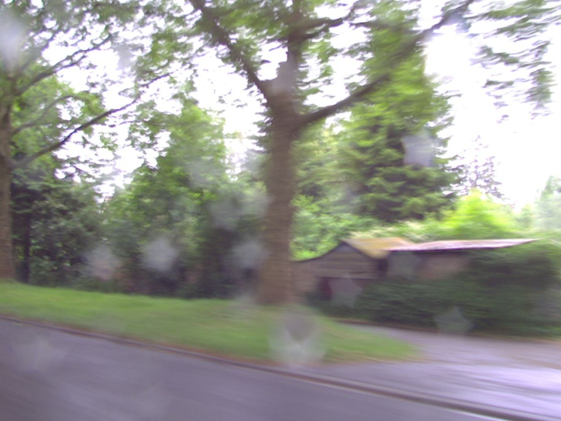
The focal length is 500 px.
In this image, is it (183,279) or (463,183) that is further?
(463,183)

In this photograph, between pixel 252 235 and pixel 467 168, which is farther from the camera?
pixel 467 168

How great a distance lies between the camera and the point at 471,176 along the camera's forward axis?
3372cm

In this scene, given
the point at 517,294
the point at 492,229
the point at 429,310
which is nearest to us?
the point at 517,294

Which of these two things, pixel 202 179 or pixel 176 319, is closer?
pixel 176 319

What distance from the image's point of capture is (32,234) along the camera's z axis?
27725 millimetres

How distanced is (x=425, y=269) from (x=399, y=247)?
2.63 meters

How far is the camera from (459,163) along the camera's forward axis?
33.4 metres

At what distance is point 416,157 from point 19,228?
2482 centimetres

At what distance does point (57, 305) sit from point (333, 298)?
27.6ft

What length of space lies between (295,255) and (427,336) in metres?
4.17

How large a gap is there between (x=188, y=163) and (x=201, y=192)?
213 centimetres

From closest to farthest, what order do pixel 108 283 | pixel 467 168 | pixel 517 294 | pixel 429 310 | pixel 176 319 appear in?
pixel 176 319
pixel 517 294
pixel 429 310
pixel 108 283
pixel 467 168

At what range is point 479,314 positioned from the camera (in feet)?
42.6

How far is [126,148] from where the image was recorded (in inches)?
982

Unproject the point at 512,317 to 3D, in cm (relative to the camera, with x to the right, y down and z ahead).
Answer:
(565, 254, 1246)

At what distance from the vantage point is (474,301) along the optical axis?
12909 mm

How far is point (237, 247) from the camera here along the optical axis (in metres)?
18.9

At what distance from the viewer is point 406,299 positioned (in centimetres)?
1405

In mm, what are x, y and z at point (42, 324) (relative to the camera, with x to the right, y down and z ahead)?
(-4951, 2295, 9997)

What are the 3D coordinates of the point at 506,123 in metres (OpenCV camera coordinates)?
(6.23, -2.30, 14.40)

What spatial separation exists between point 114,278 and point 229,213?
8.45m

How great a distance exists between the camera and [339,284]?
16148 millimetres
